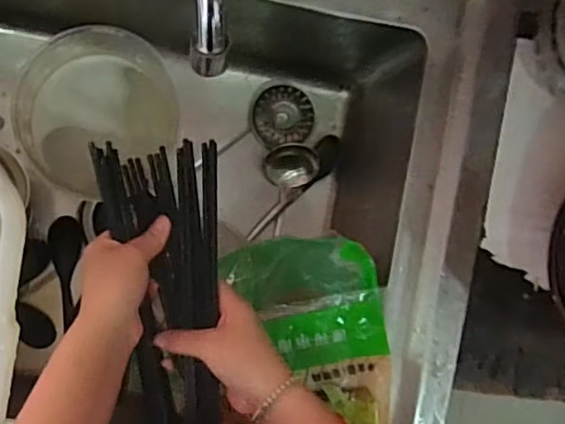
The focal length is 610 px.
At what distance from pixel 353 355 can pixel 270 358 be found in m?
0.12

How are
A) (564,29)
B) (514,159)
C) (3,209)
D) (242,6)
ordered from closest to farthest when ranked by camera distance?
(3,209) → (564,29) → (514,159) → (242,6)

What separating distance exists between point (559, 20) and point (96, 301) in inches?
16.73

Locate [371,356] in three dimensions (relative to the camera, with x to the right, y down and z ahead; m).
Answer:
(0.074, 0.127, 0.540)

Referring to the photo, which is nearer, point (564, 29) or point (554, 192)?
point (564, 29)

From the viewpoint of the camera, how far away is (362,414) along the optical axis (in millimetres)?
532

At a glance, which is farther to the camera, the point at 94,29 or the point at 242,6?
the point at 242,6

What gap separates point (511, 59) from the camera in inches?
23.93

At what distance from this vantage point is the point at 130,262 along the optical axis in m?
0.45

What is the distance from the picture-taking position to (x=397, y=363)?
0.57 m

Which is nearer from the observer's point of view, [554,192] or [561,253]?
[561,253]

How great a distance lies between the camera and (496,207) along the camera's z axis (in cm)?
59.7

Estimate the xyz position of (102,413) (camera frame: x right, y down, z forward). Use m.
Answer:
(-0.123, 0.137, 0.387)

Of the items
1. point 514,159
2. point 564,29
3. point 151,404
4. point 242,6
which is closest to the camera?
point 151,404

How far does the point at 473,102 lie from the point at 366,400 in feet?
0.92

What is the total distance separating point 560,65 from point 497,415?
1.02m

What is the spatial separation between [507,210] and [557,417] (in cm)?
98.7

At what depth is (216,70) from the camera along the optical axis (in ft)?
1.24

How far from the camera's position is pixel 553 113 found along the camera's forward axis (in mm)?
616

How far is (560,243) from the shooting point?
1.753 feet

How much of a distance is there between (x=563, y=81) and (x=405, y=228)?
0.553 feet

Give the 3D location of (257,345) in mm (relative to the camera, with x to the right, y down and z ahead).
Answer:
(-21, 102, 458)

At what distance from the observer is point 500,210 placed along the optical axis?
59.6 cm
